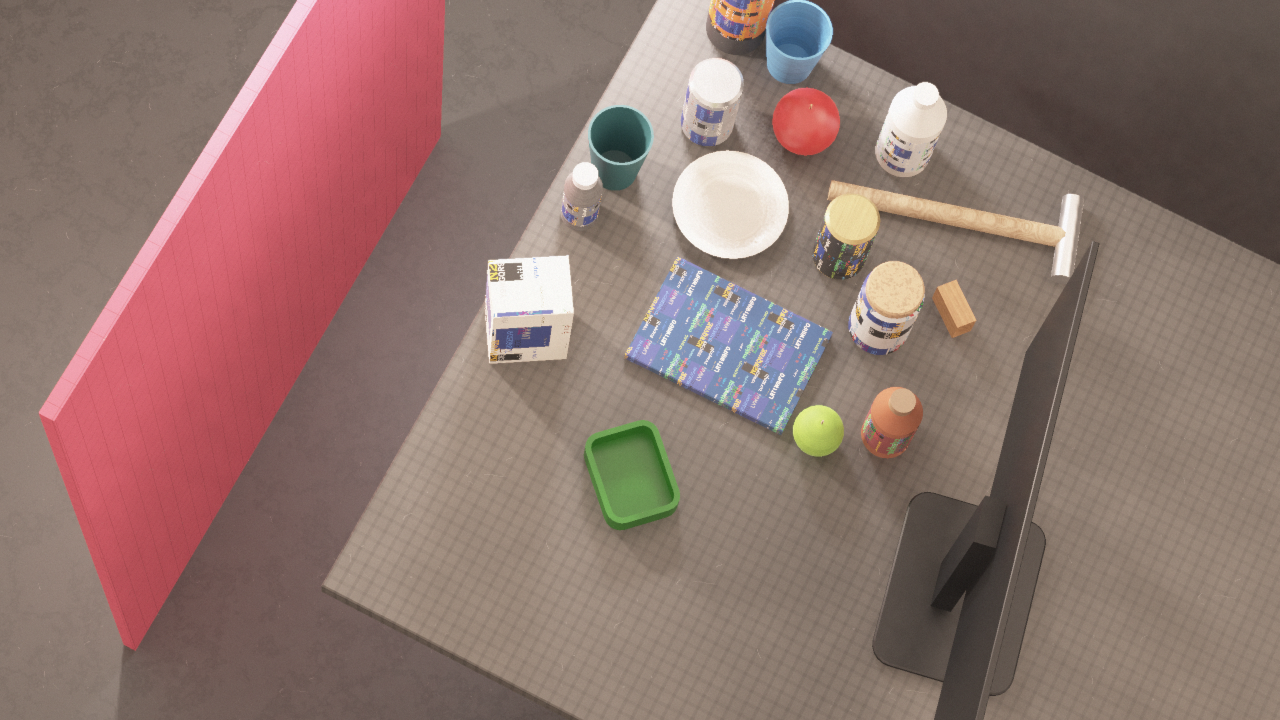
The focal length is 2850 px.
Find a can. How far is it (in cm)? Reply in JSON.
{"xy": [712, 102], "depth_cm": 342.5}
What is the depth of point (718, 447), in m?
3.41
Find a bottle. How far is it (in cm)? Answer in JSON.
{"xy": [581, 197], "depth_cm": 340.0}
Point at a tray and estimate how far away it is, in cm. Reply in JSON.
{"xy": [631, 475], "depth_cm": 338.2}
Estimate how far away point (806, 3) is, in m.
3.51
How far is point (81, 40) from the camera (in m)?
4.50
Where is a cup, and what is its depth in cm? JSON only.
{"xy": [796, 40], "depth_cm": 358.4}
